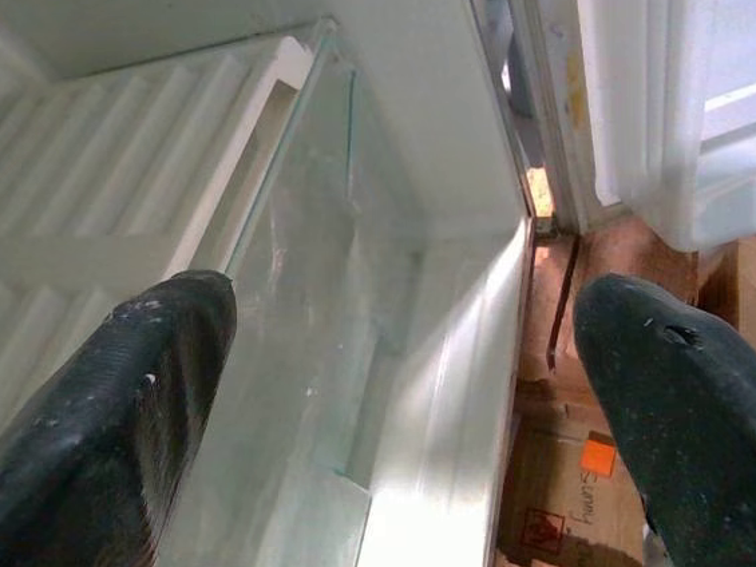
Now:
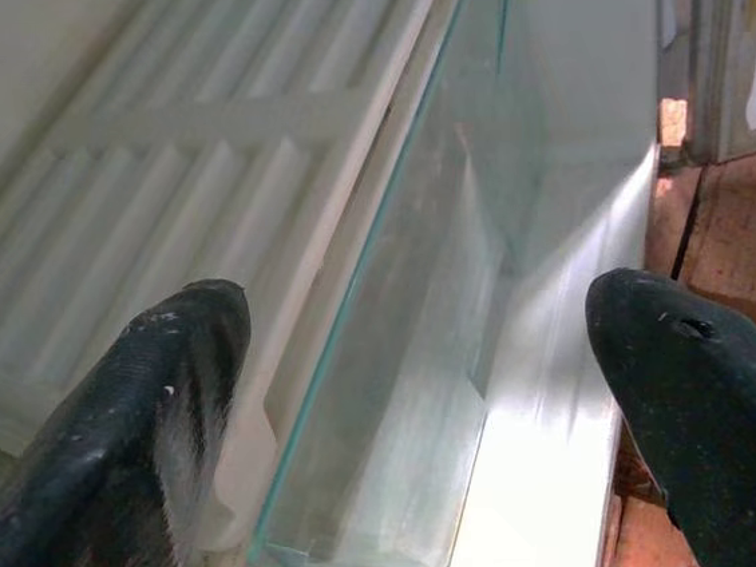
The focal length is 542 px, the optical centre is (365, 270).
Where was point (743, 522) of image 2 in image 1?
on the gripper
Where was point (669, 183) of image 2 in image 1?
[546, 252]
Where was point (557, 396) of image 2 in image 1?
[436, 481]
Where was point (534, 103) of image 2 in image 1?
[404, 192]
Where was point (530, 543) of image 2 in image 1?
out of view
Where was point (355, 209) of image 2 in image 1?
hidden
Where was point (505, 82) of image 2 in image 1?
[360, 185]
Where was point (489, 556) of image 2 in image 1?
out of view
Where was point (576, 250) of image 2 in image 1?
[454, 328]
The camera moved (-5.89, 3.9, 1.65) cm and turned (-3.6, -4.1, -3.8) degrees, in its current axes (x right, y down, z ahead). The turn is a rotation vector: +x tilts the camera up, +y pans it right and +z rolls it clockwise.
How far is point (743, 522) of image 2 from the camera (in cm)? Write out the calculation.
In image 1: it moves with the camera, so can't triangulate
Depth by eye: about 6.2 cm
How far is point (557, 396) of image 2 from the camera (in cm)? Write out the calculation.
In image 1: (436, 481)
Lens distortion: small
Without the rotation = (436, 481) rotated by (3.6, 4.1, 3.8) degrees = (461, 450)
Parallax in x = 461 - 557 = -96 px
Pixels from centre = 461 - 365 = 96 px
Depth = (focal length * move right - pixels from centre * move ahead) / parallax = (542 * (-5.89) - 96 * 1.65) / (-96) = (-3192.38 - 158.4) / (-96) = -3350.78 / (-96) = 34.9 cm
